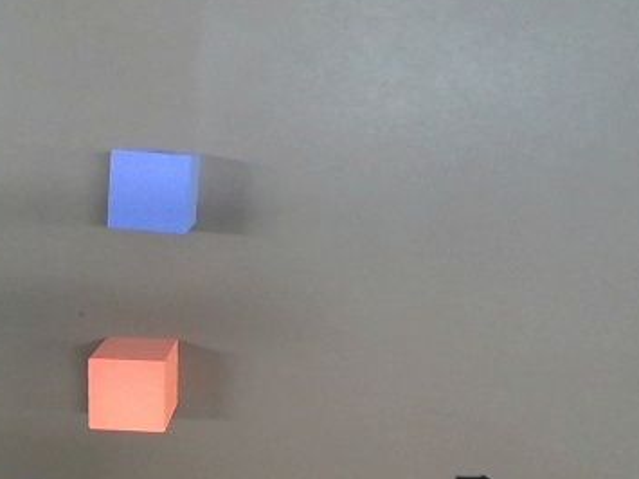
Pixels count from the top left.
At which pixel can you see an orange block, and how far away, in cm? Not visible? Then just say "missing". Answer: (135,384), 55.5cm
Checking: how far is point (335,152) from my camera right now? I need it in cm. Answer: 58.1cm
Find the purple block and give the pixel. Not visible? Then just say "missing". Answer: (153,188)
